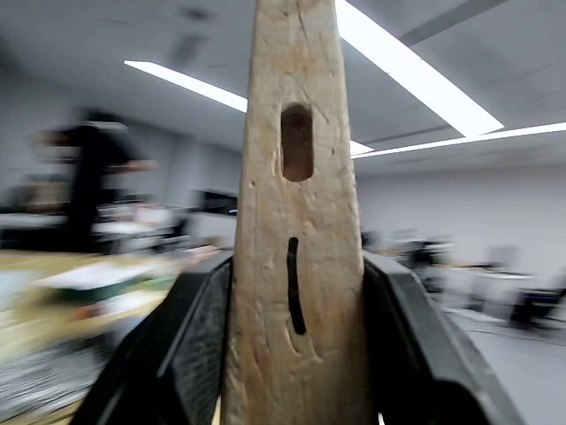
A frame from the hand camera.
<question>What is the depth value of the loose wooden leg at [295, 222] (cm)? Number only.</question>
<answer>7.8</answer>
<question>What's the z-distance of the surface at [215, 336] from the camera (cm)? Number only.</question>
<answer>6.8</answer>
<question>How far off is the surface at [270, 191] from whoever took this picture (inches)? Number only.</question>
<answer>3.1</answer>
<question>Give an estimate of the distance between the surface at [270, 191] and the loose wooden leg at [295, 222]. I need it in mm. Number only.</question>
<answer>12</answer>
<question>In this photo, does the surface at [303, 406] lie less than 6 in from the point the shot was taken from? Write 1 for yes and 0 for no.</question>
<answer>1</answer>
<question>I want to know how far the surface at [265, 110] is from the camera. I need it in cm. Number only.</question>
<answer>8.7</answer>
